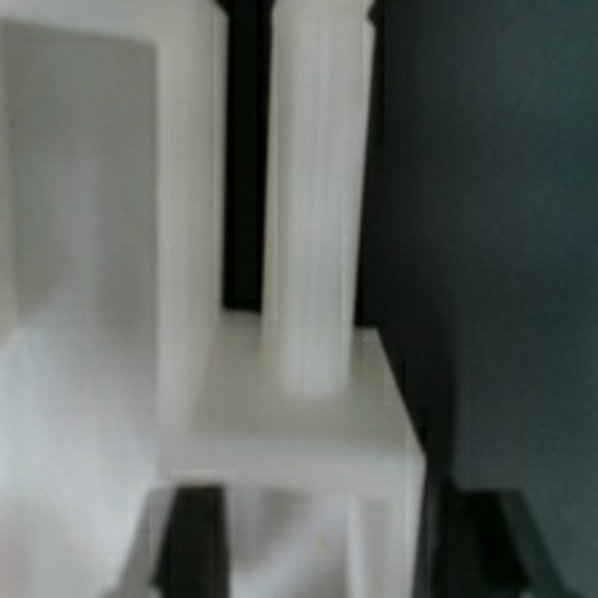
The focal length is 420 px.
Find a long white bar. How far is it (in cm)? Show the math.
Position in the image: (321, 52)
Endpoints: (270, 196), (358, 200)
Size in pixels = √((358 − 270)² + (200 − 196)²) = 88 px
Physical size ≈ 1.3 cm
Depth = focal length × physical size ÷ size in pixels = 420 × 1.3 ÷ 88 = 6.2 cm
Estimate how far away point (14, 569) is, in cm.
8.8
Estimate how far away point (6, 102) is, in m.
0.07
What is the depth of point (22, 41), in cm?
7.1
